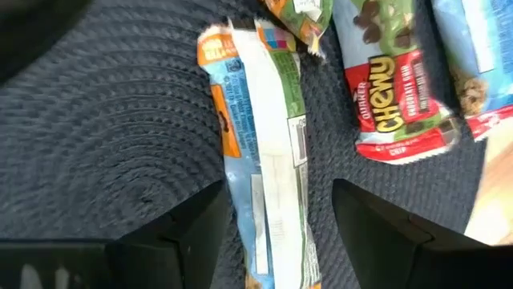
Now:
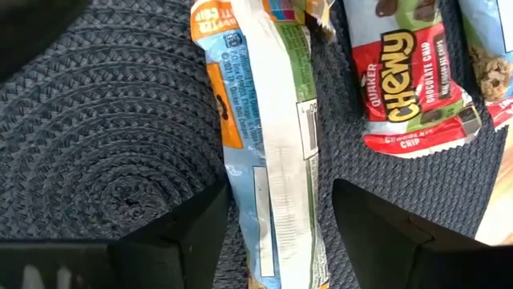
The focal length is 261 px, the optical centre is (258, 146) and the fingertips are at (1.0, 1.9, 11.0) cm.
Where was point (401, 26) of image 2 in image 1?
[384, 52]
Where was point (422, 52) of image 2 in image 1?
[402, 73]
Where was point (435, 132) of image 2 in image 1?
[419, 142]
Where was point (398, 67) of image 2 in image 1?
[383, 85]
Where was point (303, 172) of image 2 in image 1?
[293, 178]
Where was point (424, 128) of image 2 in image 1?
[409, 138]
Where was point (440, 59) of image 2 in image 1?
[417, 79]
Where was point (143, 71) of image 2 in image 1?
[161, 87]
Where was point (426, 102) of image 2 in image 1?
[409, 115]
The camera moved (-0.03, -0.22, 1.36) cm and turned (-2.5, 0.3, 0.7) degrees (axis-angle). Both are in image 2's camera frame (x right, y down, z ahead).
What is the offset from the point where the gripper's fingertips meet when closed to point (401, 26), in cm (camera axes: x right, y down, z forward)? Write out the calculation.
Match in image 1: (384, 52)
Lens distortion: small
Without the rotation = (384, 52) rotated by (2.5, -0.3, -0.7) degrees = (383, 38)
Shift in x = 383 - 401 = -18 px
Pixels from centre = 383 - 258 = 125 px
Depth = (focal length · move right - pixels from centre · move ahead) / shift = (261 · (-0.03) - 125 · 1.36) / (-18) = (-7.83 - 170) / (-18) = -177.83 / (-18) = 9.9 cm
Right of the camera = (x - centre x) · depth / focal length = (401 - 258) · 9.9 / 261 = 5.4 cm
Down from the camera = (y - centre y) · depth / focal length = (26 - 146) · 9.9 / 261 = -4.6 cm
From the fingertips = (right, down, depth) - fingertips = (5.4, -4.6, 9.9) - (1.0, 1.9, 11.0) = (4.4, -6.5, -1.1) cm
Between the fingers? no
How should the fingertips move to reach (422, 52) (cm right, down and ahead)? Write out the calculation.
Match in image 1: (402, 73)
Lens distortion: small
Without the rotation = (402, 73) rotated by (2.5, -0.3, -0.7) degrees = (401, 59)
Shift in x = 401 - 422 = -21 px
Pixels from centre = 401 - 258 = 143 px
Depth = (focal length · move right - pixels from centre · move ahead) / shift = (261 · (-0.03) - 143 · 1.36) / (-21) = (-7.83 - 194.48) / (-21) = -202.31 / (-21) = 9.6 cm
Right of the camera = (x - centre x) · depth / focal length = (422 - 258) · 9.6 / 261 = 6.0 cm
Down from the camera = (y - centre y) · depth / focal length = (52 - 146) · 9.6 / 261 = -3.5 cm
From the fingertips = (right, down, depth) - fingertips = (6.0, -3.5, 9.6) - (1.0, 1.9, 11.0) = (5.0, -5.4, -1.4) cm
Between the fingers? no
